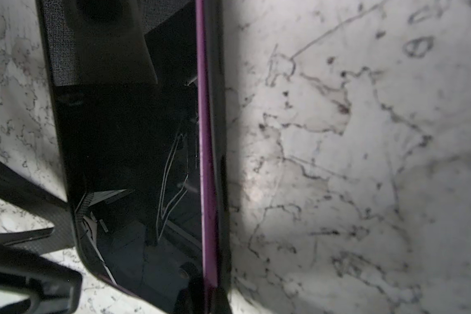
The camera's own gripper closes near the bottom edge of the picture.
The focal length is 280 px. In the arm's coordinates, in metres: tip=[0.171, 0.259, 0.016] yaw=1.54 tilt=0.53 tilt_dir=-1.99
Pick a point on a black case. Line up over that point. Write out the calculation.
Black case: at (218, 165)
Where the gripper would land: (218, 277)
Offset right in the image ≈ 0.001 m
Offset up in the image ≈ 0.044 m
Image right, in the arm's axes = (cos(yaw), sin(yaw)) = (cos(1.54), sin(1.54)) = (0.031, 1.000)
Image up, in the arm's axes = (-sin(yaw), cos(yaw)) = (-1.000, 0.031)
Move = offset right * image right + offset up * image up = 0.001 * (0.031, 1.000) + 0.044 * (-1.000, 0.031) = (-0.044, 0.002) m
New position = tip + move = (0.171, 0.259) + (-0.044, 0.002) = (0.127, 0.261) m
Length of the move = sqrt((-0.044)^2 + 0.002^2) = 0.044 m
Already lined up (within 0.02 m)? 0.044 >= 0.02, so no
